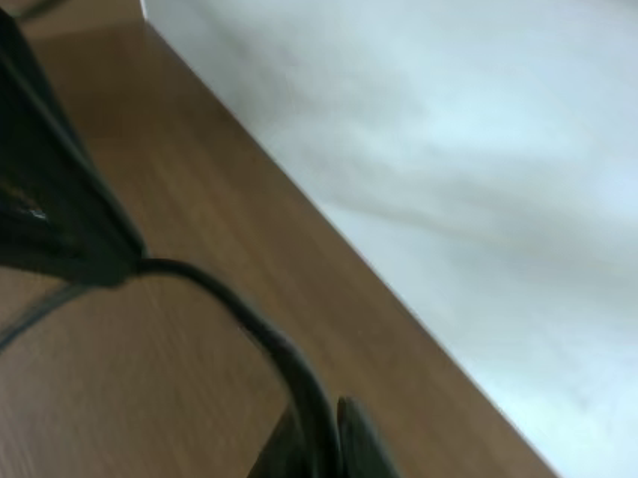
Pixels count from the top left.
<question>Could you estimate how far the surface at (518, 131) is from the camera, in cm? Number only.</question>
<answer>33.6</answer>
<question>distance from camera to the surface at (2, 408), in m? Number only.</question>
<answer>0.446</answer>
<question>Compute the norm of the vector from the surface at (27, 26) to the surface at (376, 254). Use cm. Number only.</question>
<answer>75.5</answer>
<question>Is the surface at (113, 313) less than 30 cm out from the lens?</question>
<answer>nope</answer>
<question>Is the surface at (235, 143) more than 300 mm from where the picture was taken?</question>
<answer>yep</answer>
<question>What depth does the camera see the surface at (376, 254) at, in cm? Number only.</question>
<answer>57.2</answer>
